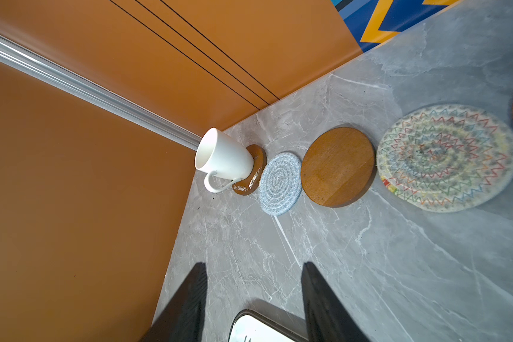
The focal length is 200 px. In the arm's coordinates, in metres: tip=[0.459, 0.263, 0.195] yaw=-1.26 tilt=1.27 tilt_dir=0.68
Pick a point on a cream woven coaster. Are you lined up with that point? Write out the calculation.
Cream woven coaster: pixel (447, 158)
Going straight down, the gripper lands at: (394, 292)
Gap right in the picture ≈ 0.087 m
Gap up in the picture ≈ 0.098 m
Picture right, in the arm's axes = (cos(yaw), sin(yaw)) = (cos(-1.26), sin(-1.26)) = (0.306, -0.952)
Picture up, in the arm's axes = (-sin(yaw), cos(yaw)) = (0.952, 0.306)
Move = gap right * picture right + gap up * picture up = 0.087 * (0.306, -0.952) + 0.098 * (0.952, 0.306) = (0.120, -0.053) m
Target = tip + move = (0.459, 0.263) + (0.120, -0.053) = (0.579, 0.210) m
Length of the move = sqrt(0.120^2 + (-0.053)^2) = 0.131 m
Lined up (within 0.02 m)? 0.131 >= 0.02, so no
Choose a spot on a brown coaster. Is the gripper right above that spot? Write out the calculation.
Brown coaster: pixel (255, 170)
Going straight down, the gripper lands at: (394, 292)
Gap right in the picture ≈ -0.181 m
Gap up in the picture ≈ 0.211 m
Picture right, in the arm's axes = (cos(yaw), sin(yaw)) = (cos(-1.26), sin(-1.26)) = (0.306, -0.952)
Picture up, in the arm's axes = (-sin(yaw), cos(yaw)) = (0.952, 0.306)
Move = gap right * picture right + gap up * picture up = -0.181 * (0.306, -0.952) + 0.211 * (0.952, 0.306) = (0.145, 0.237) m
Target = tip + move = (0.459, 0.263) + (0.145, 0.237) = (0.604, 0.500) m
Length of the move = sqrt(0.145^2 + 0.237^2) = 0.278 m
Lined up (within 0.02 m)? 0.278 >= 0.02, so no
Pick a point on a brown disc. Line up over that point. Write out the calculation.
Brown disc: pixel (338, 166)
Going straight down, the gripper lands at: (394, 292)
Gap right in the picture ≈ -0.014 m
Gap up in the picture ≈ 0.138 m
Picture right, in the arm's axes = (cos(yaw), sin(yaw)) = (cos(-1.26), sin(-1.26)) = (0.306, -0.952)
Picture up, in the arm's axes = (-sin(yaw), cos(yaw)) = (0.952, 0.306)
Move = gap right * picture right + gap up * picture up = -0.014 * (0.306, -0.952) + 0.138 * (0.952, 0.306) = (0.127, 0.056) m
Target = tip + move = (0.459, 0.263) + (0.127, 0.056) = (0.586, 0.319) m
Length of the move = sqrt(0.127^2 + 0.056^2) = 0.139 m
Lined up before moving (within 0.02 m)? 0.139 >= 0.02, so no
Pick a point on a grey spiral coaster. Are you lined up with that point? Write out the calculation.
Grey spiral coaster: pixel (279, 183)
Going straight down, the gripper lands at: (394, 292)
Gap right in the picture ≈ -0.124 m
Gap up in the picture ≈ 0.161 m
Picture right, in the arm's axes = (cos(yaw), sin(yaw)) = (cos(-1.26), sin(-1.26)) = (0.306, -0.952)
Picture up, in the arm's axes = (-sin(yaw), cos(yaw)) = (0.952, 0.306)
Move = gap right * picture right + gap up * picture up = -0.124 * (0.306, -0.952) + 0.161 * (0.952, 0.306) = (0.115, 0.167) m
Target = tip + move = (0.459, 0.263) + (0.115, 0.167) = (0.574, 0.430) m
Length of the move = sqrt(0.115^2 + 0.167^2) = 0.203 m
Lined up (within 0.02 m)? 0.203 >= 0.02, so no
